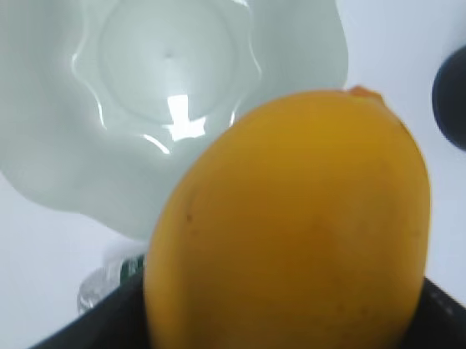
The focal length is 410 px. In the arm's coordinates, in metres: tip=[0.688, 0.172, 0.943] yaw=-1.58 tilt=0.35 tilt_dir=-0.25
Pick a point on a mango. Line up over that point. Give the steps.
Mango: pixel (291, 225)
Spot straight below the gripper: (276, 307)
Gap right in the image ≈ -0.002 m
Gap up in the image ≈ 0.029 m
Image right, in the arm's axes = (cos(yaw), sin(yaw)) = (cos(-1.58), sin(-1.58)) = (-0.009, -1.000)
Image up, in the arm's axes = (-sin(yaw), cos(yaw)) = (1.000, -0.009)
Move = gap right * image right + gap up * image up = -0.002 * (-0.009, -1.000) + 0.029 * (1.000, -0.009) = (0.029, 0.002) m
Goal = tip + move = (0.688, 0.172) + (0.029, 0.002) = (0.717, 0.174) m
Distance to move = sqrt(0.029^2 + 0.002^2) = 0.029 m
Lined up before moving (within 0.02 m)? 0.029 >= 0.02, so no
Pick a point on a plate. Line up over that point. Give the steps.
Plate: pixel (167, 58)
Spot straight below the gripper: (276, 307)
Gap right in the image ≈ -0.057 m
Gap up in the image ≈ 0.113 m
Image right, in the arm's axes = (cos(yaw), sin(yaw)) = (cos(-1.58), sin(-1.58)) = (-0.009, -1.000)
Image up, in the arm's axes = (-sin(yaw), cos(yaw)) = (1.000, -0.009)
Move = gap right * image right + gap up * image up = -0.057 * (-0.009, -1.000) + 0.113 * (1.000, -0.009) = (0.114, 0.056) m
Goal = tip + move = (0.688, 0.172) + (0.114, 0.056) = (0.802, 0.228) m
Distance to move = sqrt(0.114^2 + 0.056^2) = 0.127 m
Lined up before moving (within 0.02 m)? 0.127 >= 0.02, so no
